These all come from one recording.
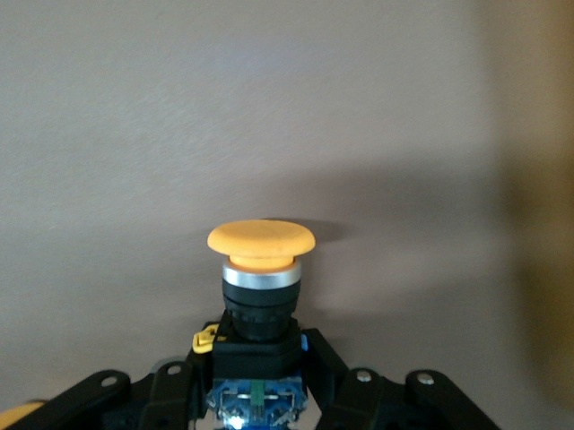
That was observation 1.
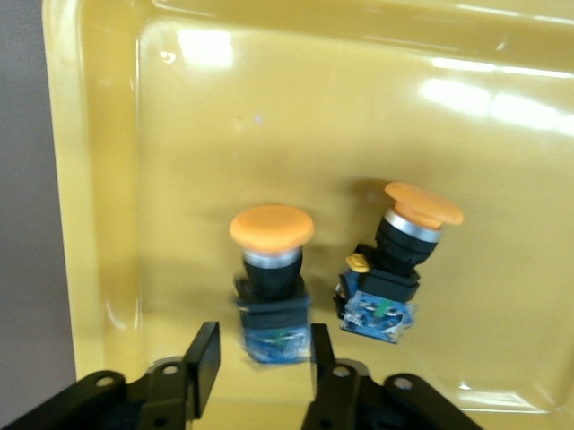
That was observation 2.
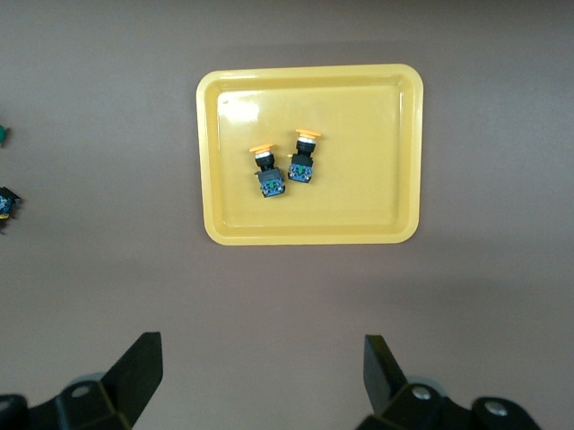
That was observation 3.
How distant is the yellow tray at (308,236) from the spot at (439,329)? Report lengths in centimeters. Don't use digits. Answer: twenty-eight centimetres
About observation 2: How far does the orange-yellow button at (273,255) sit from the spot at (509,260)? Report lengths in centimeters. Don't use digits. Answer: fifteen centimetres
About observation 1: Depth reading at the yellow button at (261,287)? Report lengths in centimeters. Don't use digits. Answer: twelve centimetres
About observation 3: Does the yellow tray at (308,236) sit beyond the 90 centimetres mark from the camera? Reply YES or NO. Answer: NO
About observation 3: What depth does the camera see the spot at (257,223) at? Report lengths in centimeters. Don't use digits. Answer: fifty-seven centimetres
